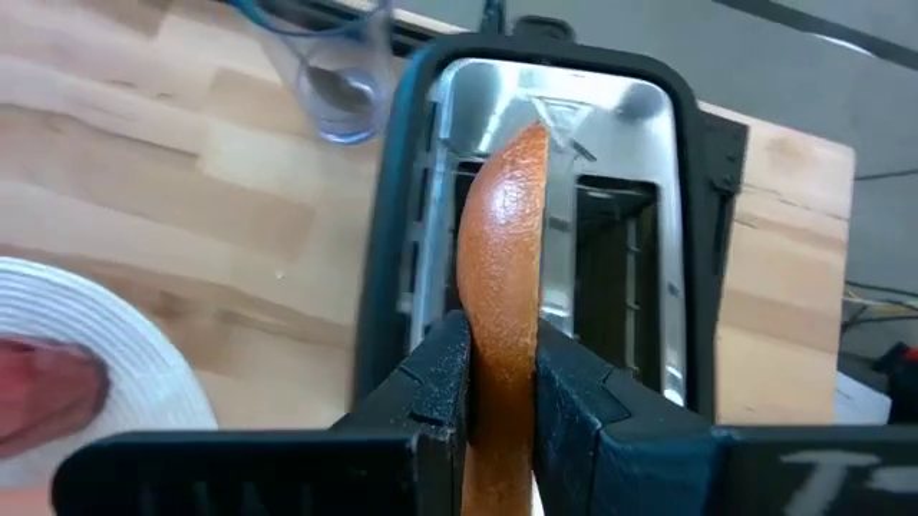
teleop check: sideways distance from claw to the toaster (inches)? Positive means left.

1.0

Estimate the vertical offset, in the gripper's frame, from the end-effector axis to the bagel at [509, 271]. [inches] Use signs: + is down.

-0.8

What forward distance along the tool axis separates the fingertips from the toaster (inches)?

2.9

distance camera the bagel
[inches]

3.7

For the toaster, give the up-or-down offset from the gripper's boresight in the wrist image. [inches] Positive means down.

-0.8

